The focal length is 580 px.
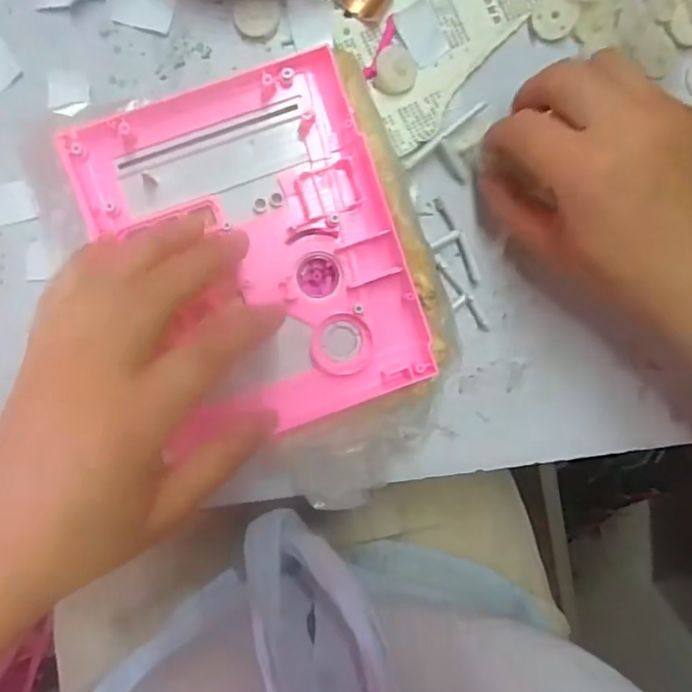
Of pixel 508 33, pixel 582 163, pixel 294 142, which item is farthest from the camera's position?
pixel 508 33

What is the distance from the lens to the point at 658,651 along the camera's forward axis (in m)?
0.742

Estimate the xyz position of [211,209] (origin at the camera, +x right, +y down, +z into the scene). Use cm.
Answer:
(-6.4, -6.5, 26.9)

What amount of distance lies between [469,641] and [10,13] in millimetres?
368

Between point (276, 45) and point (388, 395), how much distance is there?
0.193 meters

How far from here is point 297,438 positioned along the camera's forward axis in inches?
11.21

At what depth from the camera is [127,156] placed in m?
0.264

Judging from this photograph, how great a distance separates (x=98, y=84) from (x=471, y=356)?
247mm

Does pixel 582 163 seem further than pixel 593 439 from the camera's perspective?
No

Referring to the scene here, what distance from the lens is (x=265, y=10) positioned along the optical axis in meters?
0.293

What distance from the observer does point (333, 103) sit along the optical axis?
0.267m

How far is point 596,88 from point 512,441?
187 mm

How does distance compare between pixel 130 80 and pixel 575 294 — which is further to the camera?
pixel 575 294

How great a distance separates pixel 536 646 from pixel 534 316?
0.166m

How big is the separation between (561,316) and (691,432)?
0.325 feet

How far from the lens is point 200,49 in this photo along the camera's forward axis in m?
0.293

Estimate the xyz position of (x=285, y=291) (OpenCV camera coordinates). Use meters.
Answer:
(-0.030, -0.027, 0.278)

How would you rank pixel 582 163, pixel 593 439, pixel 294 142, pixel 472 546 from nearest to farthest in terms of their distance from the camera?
1. pixel 582 163
2. pixel 294 142
3. pixel 593 439
4. pixel 472 546

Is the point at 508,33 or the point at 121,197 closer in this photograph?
the point at 121,197

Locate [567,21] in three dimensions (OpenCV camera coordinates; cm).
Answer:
(11.8, -17.3, 31.1)

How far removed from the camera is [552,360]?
1.103 ft

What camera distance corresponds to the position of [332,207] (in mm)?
278

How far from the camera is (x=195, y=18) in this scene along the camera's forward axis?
291 mm
